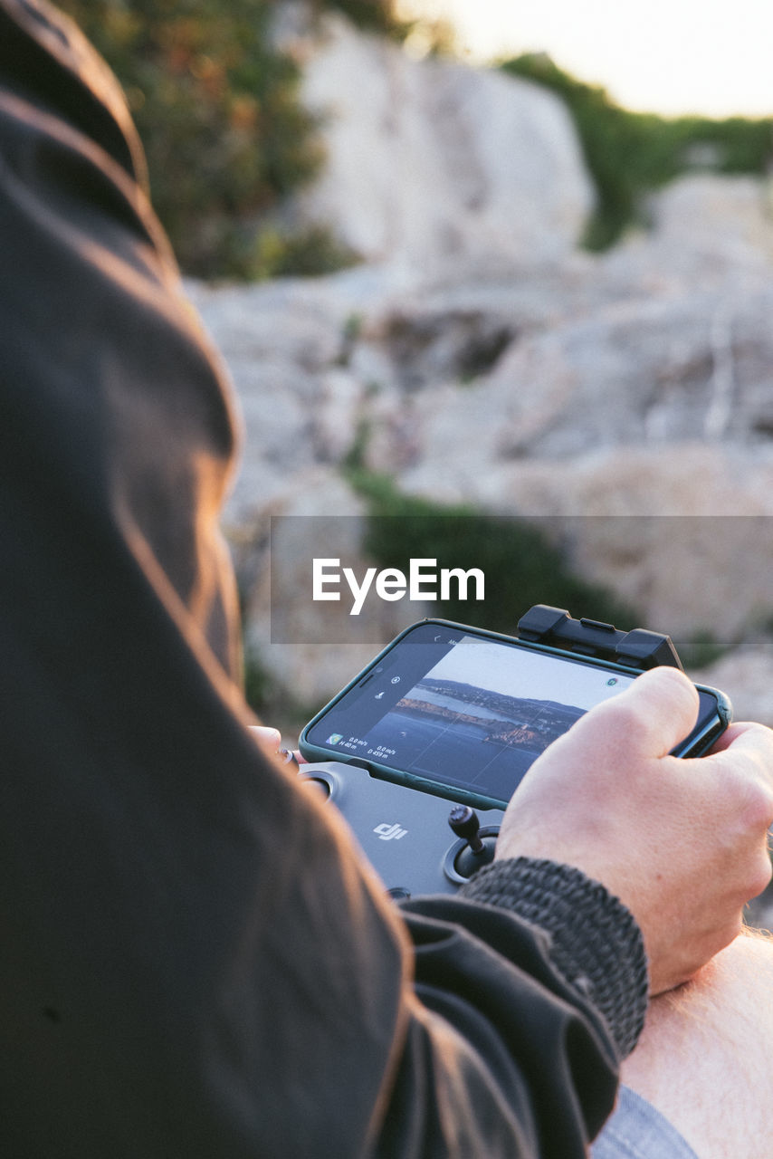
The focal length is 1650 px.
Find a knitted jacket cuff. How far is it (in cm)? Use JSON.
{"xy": [576, 934], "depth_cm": 52.2}
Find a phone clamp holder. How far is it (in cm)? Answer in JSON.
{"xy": [597, 638], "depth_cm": 63.8}
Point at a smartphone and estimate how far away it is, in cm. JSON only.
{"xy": [473, 711], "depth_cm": 63.1}
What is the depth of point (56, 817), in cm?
46.8
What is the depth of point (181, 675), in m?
0.468
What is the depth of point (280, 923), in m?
0.474
